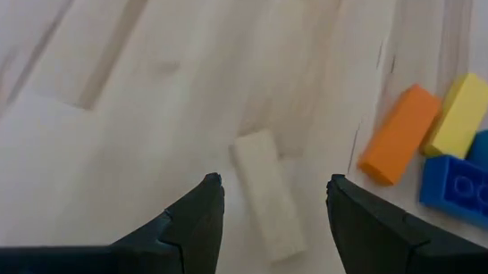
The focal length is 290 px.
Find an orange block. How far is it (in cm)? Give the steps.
Pixel: (397, 139)
Endpoints: (383, 125), (418, 146)
Span in pixels = sqrt((418 - 383)^2 + (146 - 125)^2) = 41 px
Physical span ≈ 2.6 cm
Depth = focal length * physical span / span in pixels = 290 * 2.6 / 41 = 18.4 cm
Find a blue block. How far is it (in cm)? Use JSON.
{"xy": [484, 196], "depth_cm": 18.1}
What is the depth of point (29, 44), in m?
0.18
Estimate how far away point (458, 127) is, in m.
0.20
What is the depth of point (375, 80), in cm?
21.3
